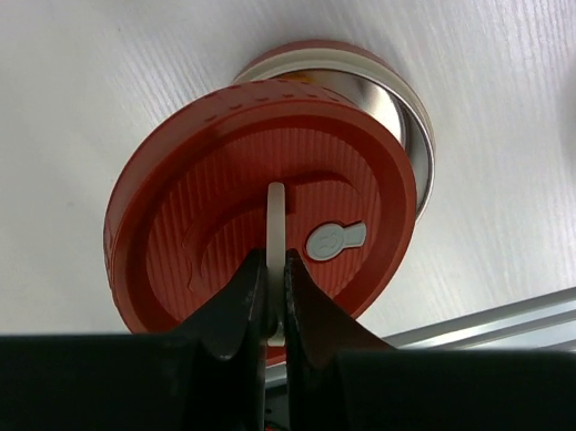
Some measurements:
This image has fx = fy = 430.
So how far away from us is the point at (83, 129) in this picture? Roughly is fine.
0.25 m.

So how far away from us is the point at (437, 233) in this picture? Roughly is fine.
0.28 m.

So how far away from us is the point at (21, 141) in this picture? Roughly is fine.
0.26 m.

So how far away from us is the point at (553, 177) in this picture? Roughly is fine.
0.26 m.

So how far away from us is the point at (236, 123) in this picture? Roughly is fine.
0.12 m.

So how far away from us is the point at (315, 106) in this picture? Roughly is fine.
0.13 m.

